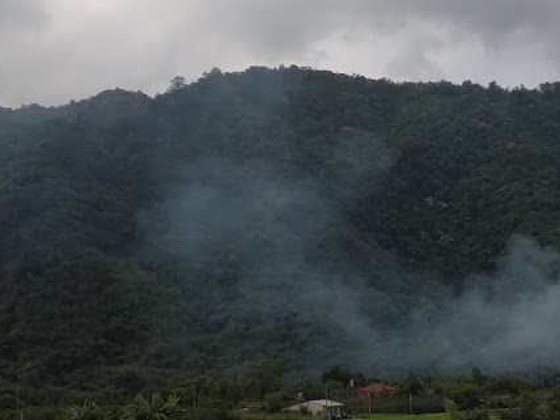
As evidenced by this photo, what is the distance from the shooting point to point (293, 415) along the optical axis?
7218cm

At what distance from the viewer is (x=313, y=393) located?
255 ft

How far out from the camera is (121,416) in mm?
56973

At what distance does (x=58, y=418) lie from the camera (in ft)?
215

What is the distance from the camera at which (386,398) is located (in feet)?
247

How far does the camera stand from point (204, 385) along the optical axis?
245 ft

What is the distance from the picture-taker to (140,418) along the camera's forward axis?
5340cm

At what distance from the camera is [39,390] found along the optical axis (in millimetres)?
78103

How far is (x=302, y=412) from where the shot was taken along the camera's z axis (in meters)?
72.0
